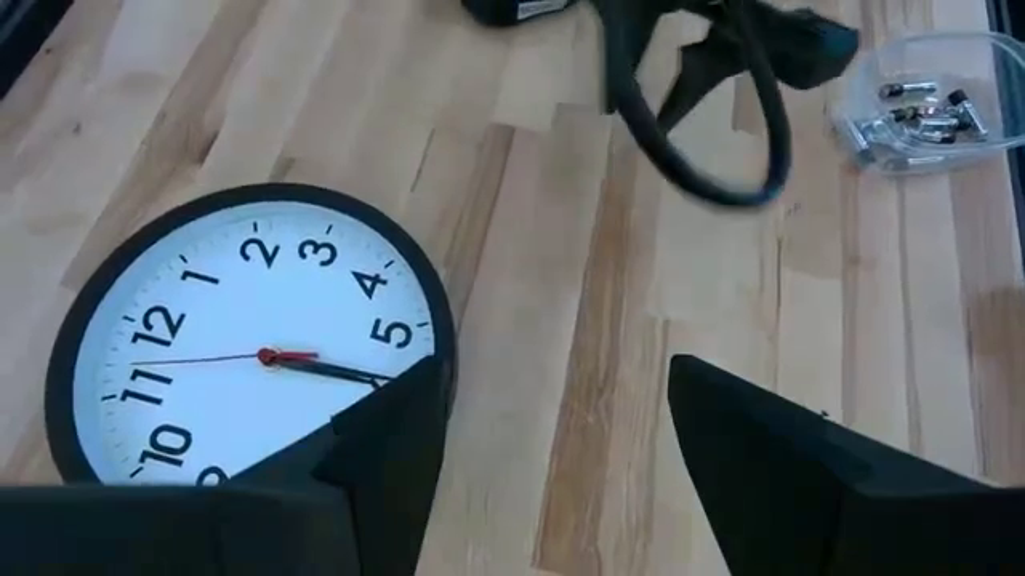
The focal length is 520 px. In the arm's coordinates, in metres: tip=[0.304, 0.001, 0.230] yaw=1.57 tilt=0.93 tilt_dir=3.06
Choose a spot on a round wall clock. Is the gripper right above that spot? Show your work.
Round wall clock: at (261, 309)
Going straight down, the gripper lands at: (496, 532)
Error right in the picture ≈ -0.139 m
Error up in the picture ≈ 0.109 m
Picture right, in the arm's axes = (cos(yaw), sin(yaw)) = (cos(1.57), sin(1.57)) = (0.001, 1.000)
Picture up, in the arm's axes = (-sin(yaw), cos(yaw)) = (-1.000, 0.001)
Move = error right × picture right + error up × picture up = -0.139 × (0.001, 1.000) + 0.109 × (-1.000, 0.001) = (-0.109, -0.139) m
New position = tip + move = (0.304, 0.001) + (-0.109, -0.139) = (0.195, -0.138) m
Distance to move = √((-0.109)² + (-0.139)²) = 0.177 m
Lined up (within 0.02 m)? 0.177 ≥ 0.02, so no
